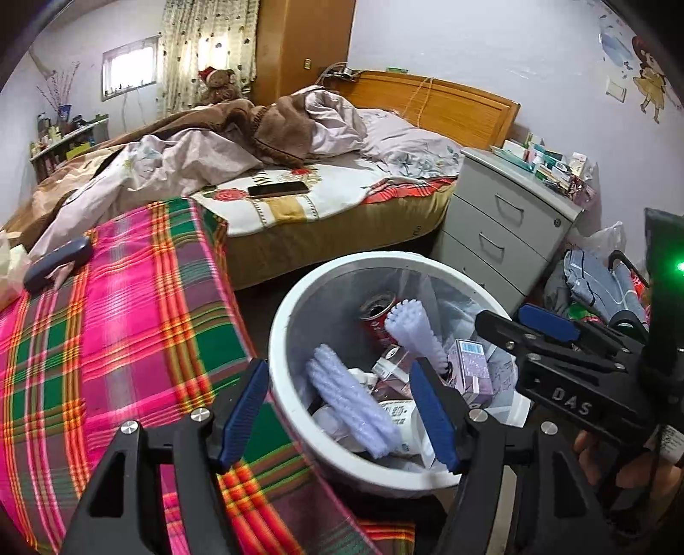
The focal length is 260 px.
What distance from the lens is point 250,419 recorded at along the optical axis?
0.287 feet

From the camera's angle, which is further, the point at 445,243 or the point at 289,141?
the point at 445,243

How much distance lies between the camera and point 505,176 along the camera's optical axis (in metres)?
0.566

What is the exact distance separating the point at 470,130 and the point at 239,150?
0.938 metres

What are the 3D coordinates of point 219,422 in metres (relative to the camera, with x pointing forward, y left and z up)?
(0.071, 0.038, -0.041)

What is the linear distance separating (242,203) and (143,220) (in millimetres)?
295

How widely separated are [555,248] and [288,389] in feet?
2.403

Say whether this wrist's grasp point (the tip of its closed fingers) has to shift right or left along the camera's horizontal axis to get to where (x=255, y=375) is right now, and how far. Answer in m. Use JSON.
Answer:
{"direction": "left", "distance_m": 0.034}

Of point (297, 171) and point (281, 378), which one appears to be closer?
point (281, 378)

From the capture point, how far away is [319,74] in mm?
1430

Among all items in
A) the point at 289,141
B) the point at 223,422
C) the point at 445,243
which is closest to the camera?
the point at 223,422

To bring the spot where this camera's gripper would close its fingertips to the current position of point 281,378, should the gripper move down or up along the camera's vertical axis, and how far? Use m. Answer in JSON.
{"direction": "down", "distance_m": 0.023}

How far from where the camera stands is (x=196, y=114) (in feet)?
1.996

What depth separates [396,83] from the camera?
1.106m

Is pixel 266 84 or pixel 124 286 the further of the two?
pixel 266 84

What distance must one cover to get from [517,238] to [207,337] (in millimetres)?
771

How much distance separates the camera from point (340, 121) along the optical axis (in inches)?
30.54

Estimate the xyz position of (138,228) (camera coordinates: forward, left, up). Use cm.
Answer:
(29.2, 28.8, 9.6)

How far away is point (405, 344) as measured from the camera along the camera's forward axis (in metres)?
0.230

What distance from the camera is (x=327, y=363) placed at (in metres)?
0.228

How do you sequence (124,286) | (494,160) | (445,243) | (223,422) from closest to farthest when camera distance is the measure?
1. (223,422)
2. (124,286)
3. (494,160)
4. (445,243)

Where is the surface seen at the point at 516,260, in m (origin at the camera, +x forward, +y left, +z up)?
(0.639, -0.522, 0.102)

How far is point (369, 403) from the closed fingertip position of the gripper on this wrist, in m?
0.086

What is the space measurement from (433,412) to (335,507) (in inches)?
4.04

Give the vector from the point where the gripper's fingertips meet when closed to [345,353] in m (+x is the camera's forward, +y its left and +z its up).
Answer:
(0.173, -0.009, -0.033)

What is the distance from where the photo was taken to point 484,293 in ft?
0.856

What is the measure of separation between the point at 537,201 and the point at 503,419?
0.622 meters
